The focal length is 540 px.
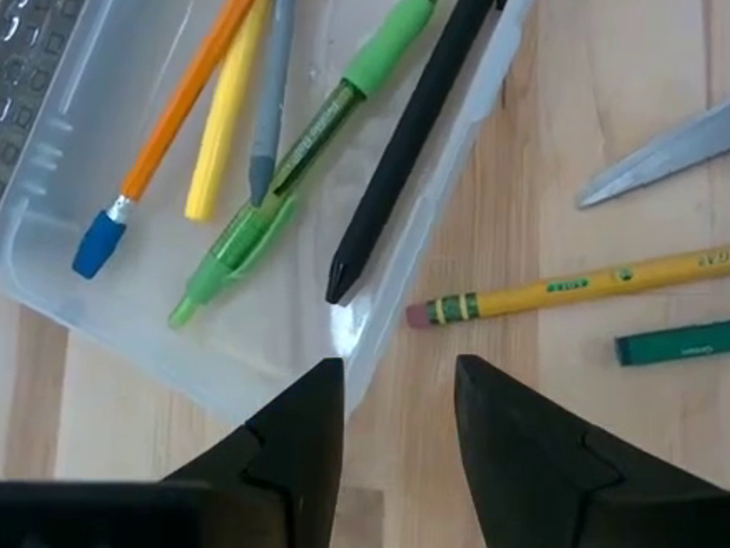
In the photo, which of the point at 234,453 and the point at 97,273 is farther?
the point at 97,273

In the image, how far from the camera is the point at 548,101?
0.541 ft

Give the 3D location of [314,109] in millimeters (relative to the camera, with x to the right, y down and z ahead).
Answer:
(-17, -55, 184)

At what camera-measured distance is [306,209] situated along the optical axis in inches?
7.09

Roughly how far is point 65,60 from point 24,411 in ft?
0.45

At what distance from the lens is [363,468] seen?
0.540 feet

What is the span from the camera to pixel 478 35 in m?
0.17

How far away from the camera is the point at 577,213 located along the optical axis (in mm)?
157

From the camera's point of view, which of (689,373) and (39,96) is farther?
(39,96)

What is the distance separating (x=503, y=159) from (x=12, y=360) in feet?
0.68

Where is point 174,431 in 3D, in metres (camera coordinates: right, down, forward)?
(-0.068, 0.056, 0.188)

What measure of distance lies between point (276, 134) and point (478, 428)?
0.12 meters

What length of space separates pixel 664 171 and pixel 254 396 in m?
0.14

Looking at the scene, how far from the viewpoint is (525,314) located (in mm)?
157

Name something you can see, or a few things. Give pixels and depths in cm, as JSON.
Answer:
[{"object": "grey pencil", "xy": [269, 92], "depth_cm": 17.8}, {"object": "black pen", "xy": [416, 126], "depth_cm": 16.5}, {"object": "yellow pen", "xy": [226, 119], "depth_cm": 18.4}, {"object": "green pen", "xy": [298, 159], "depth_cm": 17.3}]

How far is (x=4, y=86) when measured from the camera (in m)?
0.24

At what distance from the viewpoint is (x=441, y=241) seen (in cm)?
16.8

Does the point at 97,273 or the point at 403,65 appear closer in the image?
the point at 403,65
